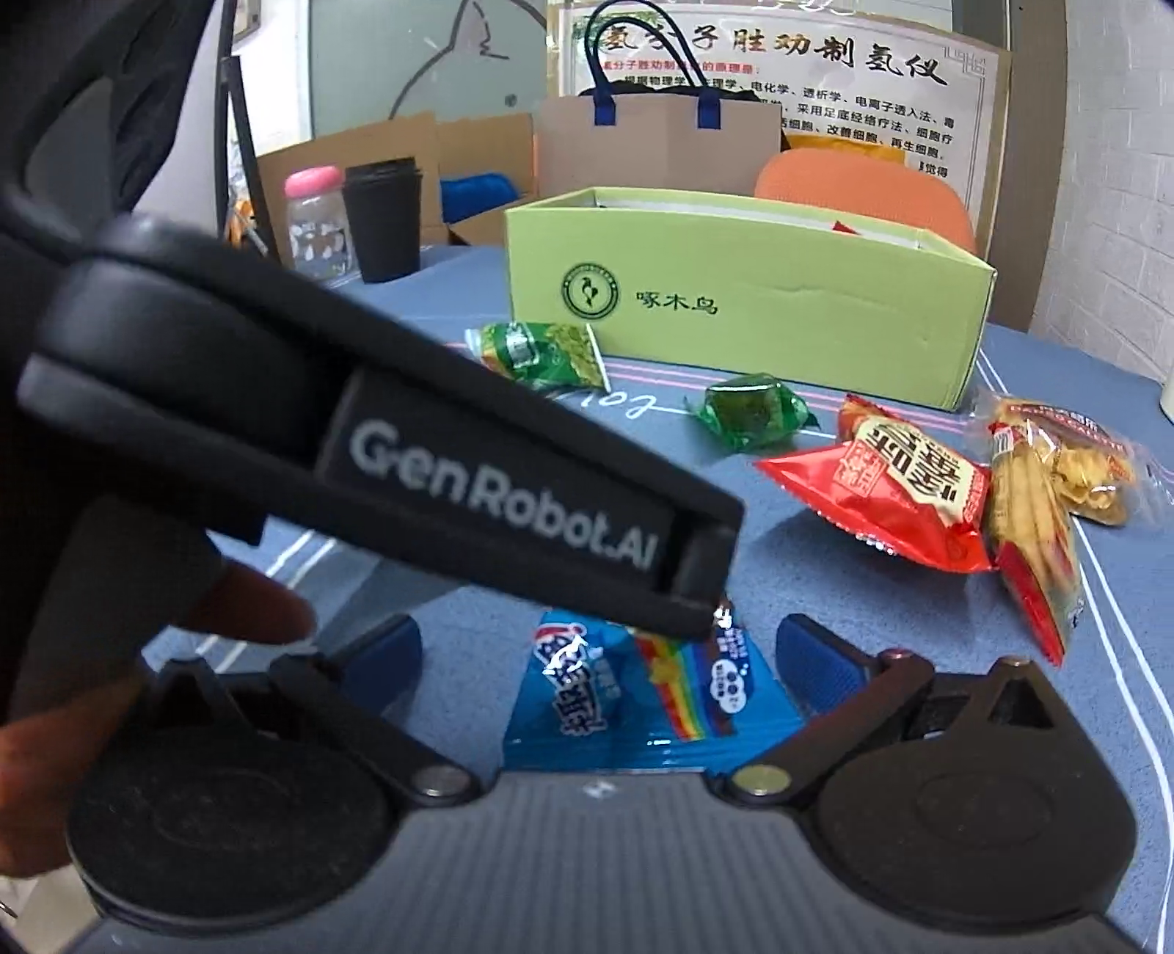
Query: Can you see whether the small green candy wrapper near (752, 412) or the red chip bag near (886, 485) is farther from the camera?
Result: It's the small green candy wrapper.
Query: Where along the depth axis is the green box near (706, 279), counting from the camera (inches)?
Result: Its depth is about 11.0 in.
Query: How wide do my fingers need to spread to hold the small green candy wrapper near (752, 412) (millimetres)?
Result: My estimate is 39 mm.
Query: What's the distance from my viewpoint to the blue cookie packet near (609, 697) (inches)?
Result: The camera is 4.7 in from the blue cookie packet near (609, 697).
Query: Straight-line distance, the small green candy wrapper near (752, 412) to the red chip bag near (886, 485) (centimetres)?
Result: About 7.9 cm.
